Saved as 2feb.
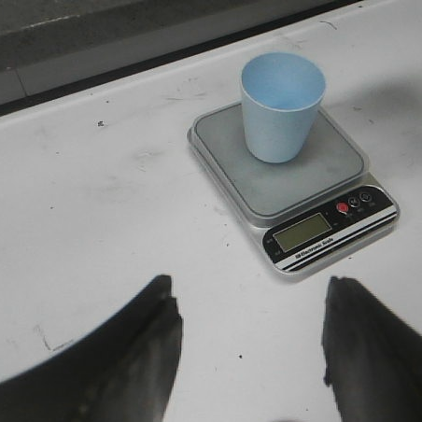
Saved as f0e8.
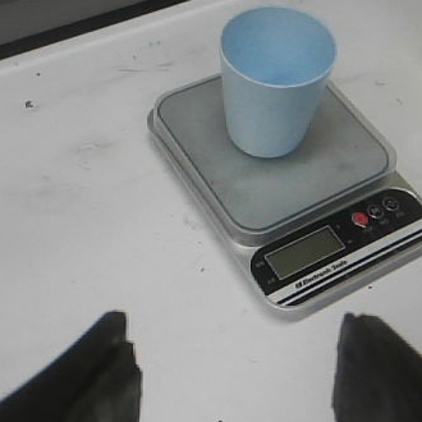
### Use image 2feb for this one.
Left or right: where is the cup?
right

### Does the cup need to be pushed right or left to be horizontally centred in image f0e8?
left

